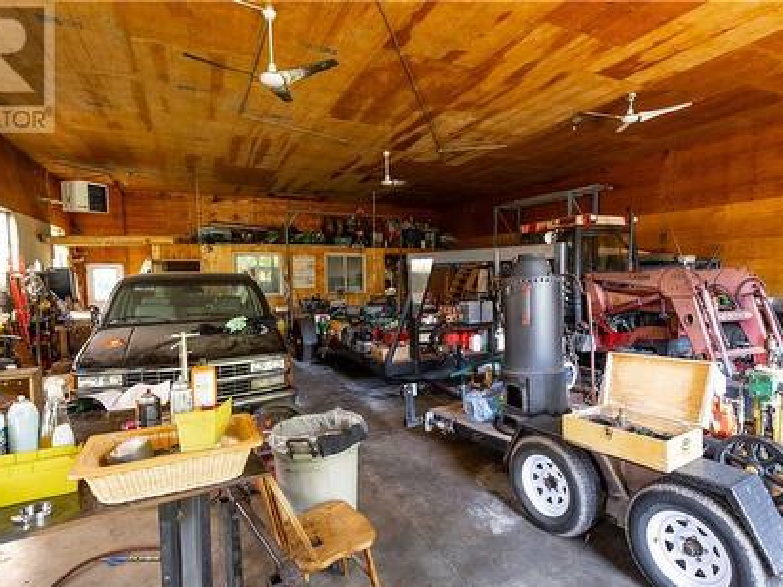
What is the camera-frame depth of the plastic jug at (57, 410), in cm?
167.2
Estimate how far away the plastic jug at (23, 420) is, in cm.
147.9
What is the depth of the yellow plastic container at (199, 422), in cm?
139.6
